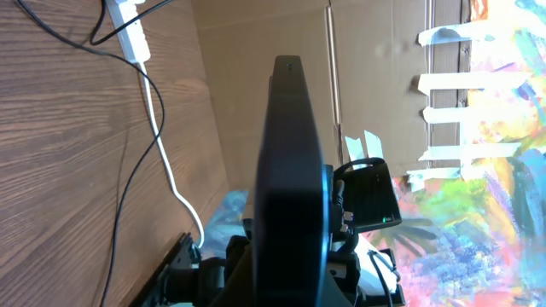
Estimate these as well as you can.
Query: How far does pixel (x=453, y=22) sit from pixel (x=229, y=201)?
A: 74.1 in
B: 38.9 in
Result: B
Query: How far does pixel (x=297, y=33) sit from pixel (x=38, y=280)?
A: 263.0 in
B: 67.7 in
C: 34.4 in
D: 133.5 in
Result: C
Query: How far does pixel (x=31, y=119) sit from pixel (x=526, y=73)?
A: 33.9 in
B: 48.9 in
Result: B
